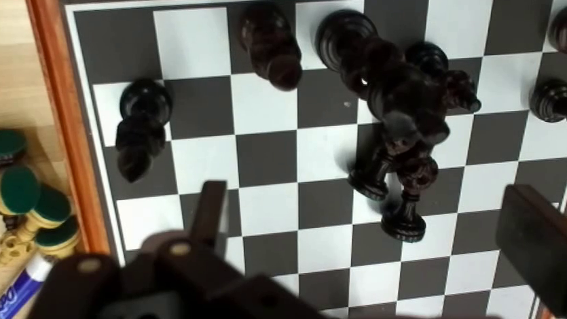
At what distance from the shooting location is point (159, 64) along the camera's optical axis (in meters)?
0.283

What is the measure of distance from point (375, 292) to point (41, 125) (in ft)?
0.885

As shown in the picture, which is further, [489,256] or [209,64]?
[489,256]

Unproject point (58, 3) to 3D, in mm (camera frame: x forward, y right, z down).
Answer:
(261, -120, -83)

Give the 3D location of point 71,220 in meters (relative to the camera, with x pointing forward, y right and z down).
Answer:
(0.327, -0.140, 0.040)

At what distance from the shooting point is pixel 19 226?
0.324 m

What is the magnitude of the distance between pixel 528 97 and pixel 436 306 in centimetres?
18.3

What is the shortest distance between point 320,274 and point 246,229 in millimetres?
72

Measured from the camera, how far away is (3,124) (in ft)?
0.995

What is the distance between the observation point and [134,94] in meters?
0.279

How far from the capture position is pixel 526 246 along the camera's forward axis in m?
0.146

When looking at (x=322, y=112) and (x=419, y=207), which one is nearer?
(x=322, y=112)

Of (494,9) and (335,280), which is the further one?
(335,280)

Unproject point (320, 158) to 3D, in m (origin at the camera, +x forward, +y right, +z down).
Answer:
(0.330, 0.025, -0.001)

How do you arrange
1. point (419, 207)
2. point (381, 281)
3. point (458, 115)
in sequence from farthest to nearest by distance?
point (381, 281), point (419, 207), point (458, 115)

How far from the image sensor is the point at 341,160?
33.3cm

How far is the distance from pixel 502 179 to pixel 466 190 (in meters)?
0.027

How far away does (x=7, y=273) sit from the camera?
1.162 feet

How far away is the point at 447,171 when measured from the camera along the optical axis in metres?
0.352

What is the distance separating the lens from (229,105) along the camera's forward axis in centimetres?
30.2

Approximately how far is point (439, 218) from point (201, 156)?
182 mm

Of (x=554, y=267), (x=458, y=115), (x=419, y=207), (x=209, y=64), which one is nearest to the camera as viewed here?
(x=554, y=267)

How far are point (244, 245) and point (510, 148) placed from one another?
19.8 cm
